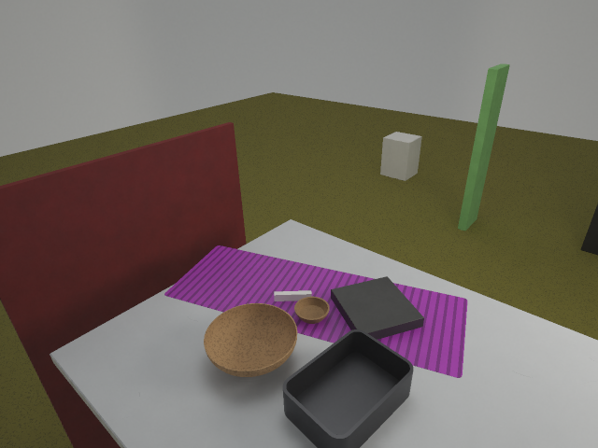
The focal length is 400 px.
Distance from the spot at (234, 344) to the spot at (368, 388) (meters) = 0.273 m
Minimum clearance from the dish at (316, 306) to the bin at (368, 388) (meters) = 0.092 m
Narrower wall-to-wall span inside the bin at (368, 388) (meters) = 0.125 m
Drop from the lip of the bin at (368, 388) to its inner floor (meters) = 0.053 m
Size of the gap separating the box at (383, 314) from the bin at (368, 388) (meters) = 0.020 m
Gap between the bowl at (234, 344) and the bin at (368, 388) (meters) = 0.039 m
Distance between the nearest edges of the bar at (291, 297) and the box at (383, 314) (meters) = 0.044 m
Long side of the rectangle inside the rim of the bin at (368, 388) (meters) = 0.185 m
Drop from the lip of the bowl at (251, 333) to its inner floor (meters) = 0.053 m
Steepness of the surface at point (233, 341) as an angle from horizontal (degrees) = 31 deg
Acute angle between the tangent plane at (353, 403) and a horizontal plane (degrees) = 0 deg
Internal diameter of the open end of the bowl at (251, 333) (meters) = 0.170 m
